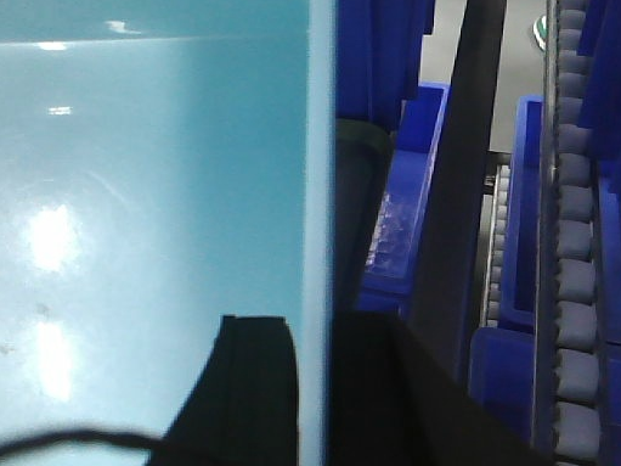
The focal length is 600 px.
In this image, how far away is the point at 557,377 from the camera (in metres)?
0.390

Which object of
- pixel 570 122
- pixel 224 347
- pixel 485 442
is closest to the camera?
pixel 485 442

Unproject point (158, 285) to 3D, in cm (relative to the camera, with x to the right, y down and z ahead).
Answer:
(-5.2, 1.8, 20.8)

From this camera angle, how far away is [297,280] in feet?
0.712

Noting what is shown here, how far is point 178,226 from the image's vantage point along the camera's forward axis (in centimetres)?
21.1

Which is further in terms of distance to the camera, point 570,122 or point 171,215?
point 570,122

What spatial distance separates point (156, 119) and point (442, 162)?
30.3 cm

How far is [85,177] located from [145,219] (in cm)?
2.6

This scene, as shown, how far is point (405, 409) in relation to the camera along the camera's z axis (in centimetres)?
8.9

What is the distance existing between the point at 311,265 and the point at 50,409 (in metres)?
0.135

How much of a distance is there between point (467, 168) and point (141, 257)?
1.066 ft

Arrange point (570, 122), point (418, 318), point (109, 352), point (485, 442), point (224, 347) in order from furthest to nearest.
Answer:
point (570, 122)
point (418, 318)
point (109, 352)
point (224, 347)
point (485, 442)

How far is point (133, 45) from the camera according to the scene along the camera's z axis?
0.744 feet

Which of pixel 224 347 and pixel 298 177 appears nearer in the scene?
pixel 224 347

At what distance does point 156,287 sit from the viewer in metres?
0.208

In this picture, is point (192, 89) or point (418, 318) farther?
point (418, 318)

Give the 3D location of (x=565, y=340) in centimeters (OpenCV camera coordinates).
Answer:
(16.7, 7.0, 40.3)

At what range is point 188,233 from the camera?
0.690 ft

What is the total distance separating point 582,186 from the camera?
1.627 ft

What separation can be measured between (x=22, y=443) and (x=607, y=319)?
356mm

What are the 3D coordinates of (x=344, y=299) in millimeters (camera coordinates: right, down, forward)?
(23, 45, 413)

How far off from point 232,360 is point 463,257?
0.355 metres

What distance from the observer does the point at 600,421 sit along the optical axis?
0.370 m
